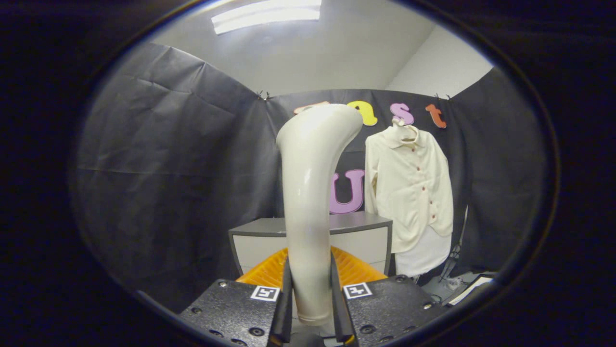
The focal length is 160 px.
Query: Distance of the cream shirt at x=409, y=188 from the lens?
Result: 546 millimeters.
Query: How far into the scene is the grey cabinet at x=365, y=236, counting from the camera?
Result: 403 millimeters.
Query: Work out how far the surface at x=420, y=203 is from the camera's viewpoint.
Result: 524 millimeters.
Query: In terms of distance to the camera, which is greater: the surface at x=266, y=87 or the surface at x=251, y=209?
Result: The surface at x=266, y=87.
Query: Which is further into the scene, the surface at x=225, y=165 or the surface at x=217, y=250?
Result: The surface at x=225, y=165.
Query: How far back from the lens is the surface at x=223, y=158?
Result: 635 millimeters.
